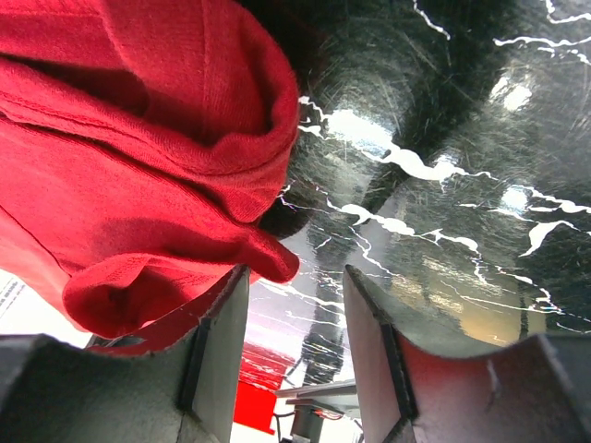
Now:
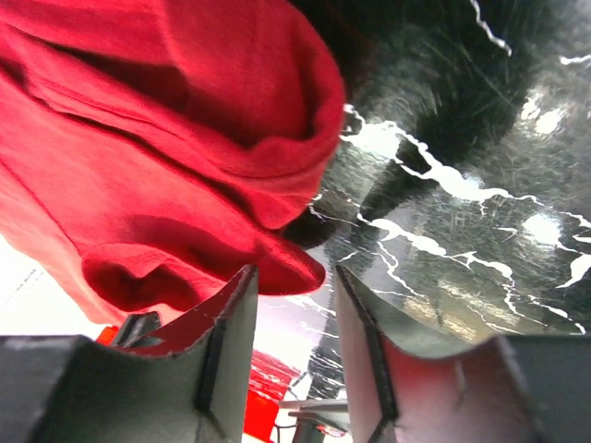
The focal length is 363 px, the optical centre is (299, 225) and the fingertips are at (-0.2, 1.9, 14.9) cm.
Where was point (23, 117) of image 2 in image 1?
out of view
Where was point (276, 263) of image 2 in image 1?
[253, 254]
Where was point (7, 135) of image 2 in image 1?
out of view
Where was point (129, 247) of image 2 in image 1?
[113, 259]
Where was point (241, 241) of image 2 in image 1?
[218, 236]
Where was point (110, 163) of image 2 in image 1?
[76, 170]
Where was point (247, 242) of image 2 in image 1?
[224, 236]
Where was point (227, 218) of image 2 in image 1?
[202, 214]
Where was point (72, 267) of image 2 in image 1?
[52, 277]
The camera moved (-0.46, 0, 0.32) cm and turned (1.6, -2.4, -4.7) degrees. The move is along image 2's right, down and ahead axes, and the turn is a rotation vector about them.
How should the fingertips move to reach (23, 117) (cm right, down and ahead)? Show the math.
Same point in image 1: out of view, so can't triangulate
Depth ~ 13.4 cm
Right of the camera = (x - centre x) * depth / focal length = (23 - 299) * 13.4 / 363 = -10.2 cm
Down from the camera = (y - centre y) * depth / focal length = (117 - 225) * 13.4 / 363 = -4.0 cm
From the fingertips = (right, down, depth) - fingertips = (-10.2, -4.0, 13.4) - (-0.2, 1.9, 14.9) = (-10.0, -5.9, -1.5) cm
Between the fingers? no
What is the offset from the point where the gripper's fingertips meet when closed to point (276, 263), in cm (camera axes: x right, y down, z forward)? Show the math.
Same point in image 1: (253, 254)
Lens distortion: small
Corrected for the turn = (253, 254) rotated by (-1.6, 2.4, 4.7) degrees = (266, 261)
Parallax in x = 266 - 276 = -10 px
Pixels from centre = 266 - 299 = -33 px
Depth = (focal length * move right - pixels from centre * move ahead) / parallax = (363 * (-0.46) - (-33) * 0.32) / (-10) = (-166.98 - (-10.56)) / (-10) = -156.42 / (-10) = 15.6 cm
Right of the camera = (x - centre x) * depth / focal length = (276 - 299) * 15.6 / 363 = -1.0 cm
Down from the camera = (y - centre y) * depth / focal length = (263 - 225) * 15.6 / 363 = 1.6 cm
From the fingertips = (right, down, depth) - fingertips = (-1.0, 1.6, 15.6) - (-0.2, 1.9, 14.9) = (-0.8, -0.3, 0.7) cm
Between the fingers? maybe
